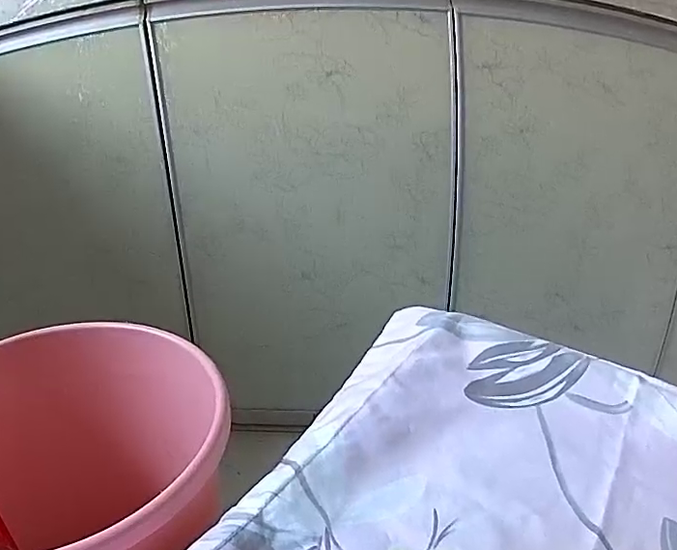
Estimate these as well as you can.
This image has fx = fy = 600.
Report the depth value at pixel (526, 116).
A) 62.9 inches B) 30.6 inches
B

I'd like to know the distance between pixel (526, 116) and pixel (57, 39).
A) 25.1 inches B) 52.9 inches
A

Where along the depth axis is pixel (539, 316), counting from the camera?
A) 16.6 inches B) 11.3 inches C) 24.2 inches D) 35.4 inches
D

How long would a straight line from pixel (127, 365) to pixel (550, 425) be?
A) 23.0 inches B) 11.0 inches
B

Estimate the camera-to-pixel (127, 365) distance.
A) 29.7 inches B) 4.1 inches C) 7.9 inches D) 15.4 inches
D

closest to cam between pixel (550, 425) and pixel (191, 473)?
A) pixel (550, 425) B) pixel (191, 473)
B

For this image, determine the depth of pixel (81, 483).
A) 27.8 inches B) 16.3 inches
B

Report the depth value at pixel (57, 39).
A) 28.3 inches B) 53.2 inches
A

